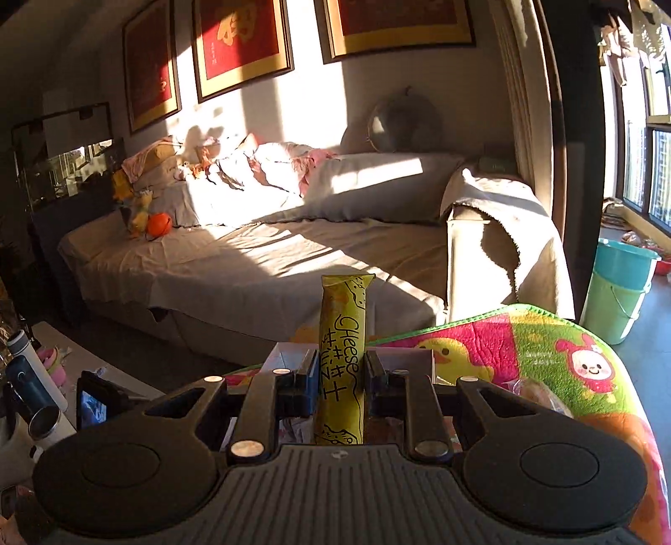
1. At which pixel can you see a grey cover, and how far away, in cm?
<260, 252>, 112 centimetres
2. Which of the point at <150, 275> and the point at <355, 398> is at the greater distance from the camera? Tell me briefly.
The point at <150, 275> is more distant.
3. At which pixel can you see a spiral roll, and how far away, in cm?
I don't see any spiral roll in this image.
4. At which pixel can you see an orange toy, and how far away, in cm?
<158, 224>, 159 centimetres
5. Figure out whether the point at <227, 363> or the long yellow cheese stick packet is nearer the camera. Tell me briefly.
Closer: the long yellow cheese stick packet
